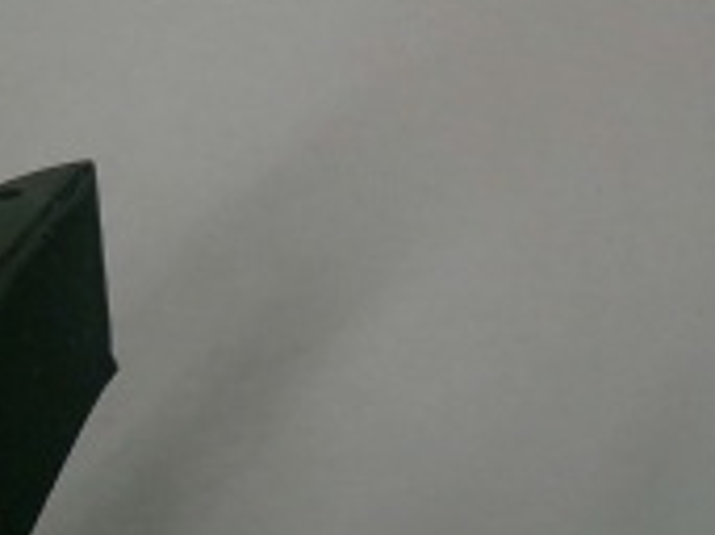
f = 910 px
[request] Where along the depth axis is the spot at 81,486, counting from the camera? I need it in cm. Format: JSON
[reply] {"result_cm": 15.0}
[request] If I'm looking through this camera, how far away is the spot at 629,365? I need it in cm. Format: JSON
[reply] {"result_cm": 18.4}
[request] Report the depth value at the spot at 600,365. I need it in cm. Format: JSON
[reply] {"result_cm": 18.2}
[request] Report the depth value at the spot at 240,98. I need it in cm. Format: JSON
[reply] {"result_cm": 18.1}
[request] What distance is the spot at 441,202 from the camera at? I need it in cm. Format: JSON
[reply] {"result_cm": 18.5}
